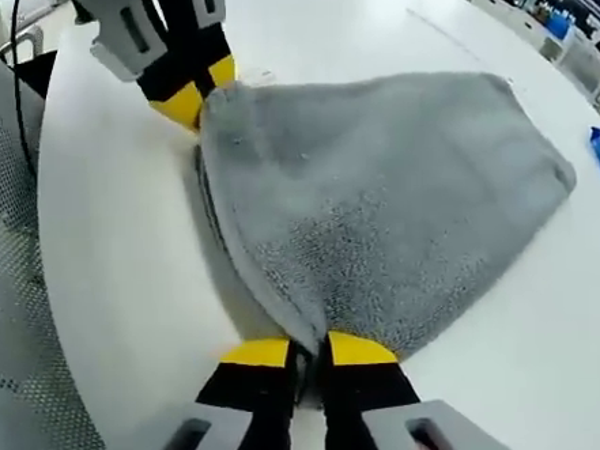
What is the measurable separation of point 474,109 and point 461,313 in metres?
0.18

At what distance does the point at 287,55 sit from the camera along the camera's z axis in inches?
9.38

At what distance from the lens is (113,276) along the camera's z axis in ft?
0.41

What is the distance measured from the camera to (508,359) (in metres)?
0.13

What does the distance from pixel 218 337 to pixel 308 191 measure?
3.42 inches

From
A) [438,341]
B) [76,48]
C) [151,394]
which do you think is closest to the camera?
[151,394]

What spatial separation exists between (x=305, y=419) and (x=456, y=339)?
0.298 feet

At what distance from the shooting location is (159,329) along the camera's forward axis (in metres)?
0.12

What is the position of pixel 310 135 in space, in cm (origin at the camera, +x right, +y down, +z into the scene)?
(0.7, -5.5, 17.0)

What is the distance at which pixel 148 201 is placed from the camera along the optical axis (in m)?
0.15

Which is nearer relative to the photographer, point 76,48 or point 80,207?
point 80,207

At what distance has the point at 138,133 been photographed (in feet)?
0.56

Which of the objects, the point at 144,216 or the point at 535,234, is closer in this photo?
the point at 144,216

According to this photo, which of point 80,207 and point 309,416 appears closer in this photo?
point 309,416

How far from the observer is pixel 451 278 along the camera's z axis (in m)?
0.14

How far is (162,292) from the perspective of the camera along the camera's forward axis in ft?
0.42

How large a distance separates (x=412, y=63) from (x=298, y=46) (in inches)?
5.23

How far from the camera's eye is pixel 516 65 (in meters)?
0.39

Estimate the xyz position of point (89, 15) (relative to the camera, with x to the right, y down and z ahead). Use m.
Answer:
(-0.097, -0.093, 0.077)

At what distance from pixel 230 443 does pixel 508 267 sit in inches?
7.57

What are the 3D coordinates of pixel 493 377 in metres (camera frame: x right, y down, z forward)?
(0.113, 0.092, 0.124)

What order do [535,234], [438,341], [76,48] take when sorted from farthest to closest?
1. [76,48]
2. [535,234]
3. [438,341]

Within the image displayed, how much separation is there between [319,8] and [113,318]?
420 mm
